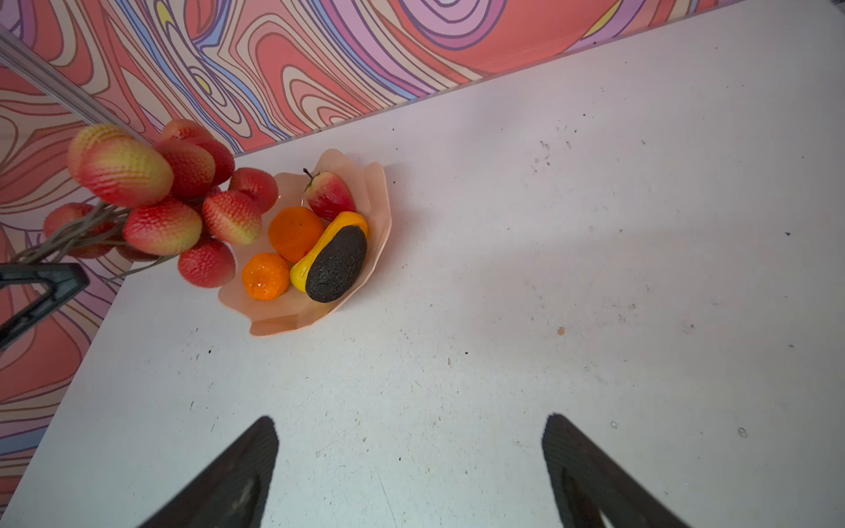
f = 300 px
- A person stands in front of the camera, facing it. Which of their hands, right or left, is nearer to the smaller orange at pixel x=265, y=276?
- right
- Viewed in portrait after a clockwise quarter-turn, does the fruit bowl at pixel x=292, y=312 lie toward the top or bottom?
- top
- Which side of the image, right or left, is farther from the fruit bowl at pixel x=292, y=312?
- right
